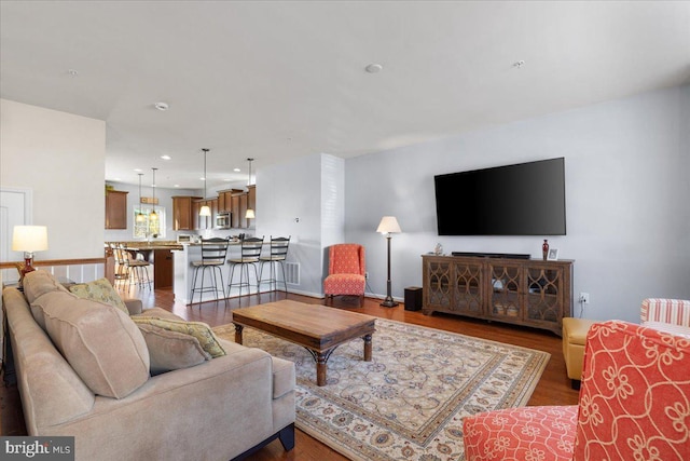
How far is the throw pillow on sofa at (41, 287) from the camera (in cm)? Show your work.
Opposite edges: (38, 269), (44, 330)
True span ≈ 35.2 cm
Span in pixels = √((44 − 38)² + (330 − 269)²) = 61 px
Focal length ≈ 330 px
Depth = focal length × true span ÷ span in pixels = 330 × 35.2 ÷ 61 = 190.4 cm
